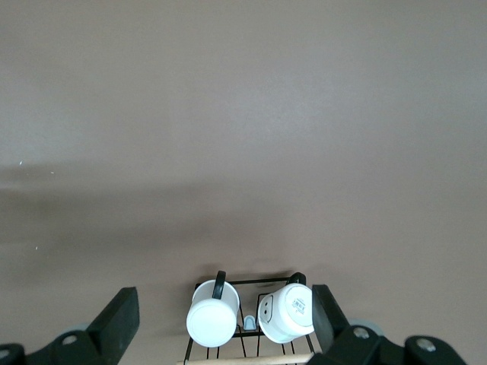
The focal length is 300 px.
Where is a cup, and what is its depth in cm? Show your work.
Position in the image: (211, 315)
Edges: (192, 303), (236, 314)
Apparent size = √((236 - 192)² + (314 - 303)²) = 45 px
Actual size ≈ 8.2 cm
Distance = focal length × actual size / apparent size = 300 × 8.2 / 45 = 54.7 cm
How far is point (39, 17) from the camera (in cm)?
56.3
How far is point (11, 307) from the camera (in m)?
0.656
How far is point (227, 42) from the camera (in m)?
0.575
